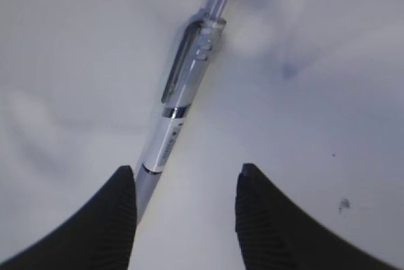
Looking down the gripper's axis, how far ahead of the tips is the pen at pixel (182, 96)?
4.6 cm
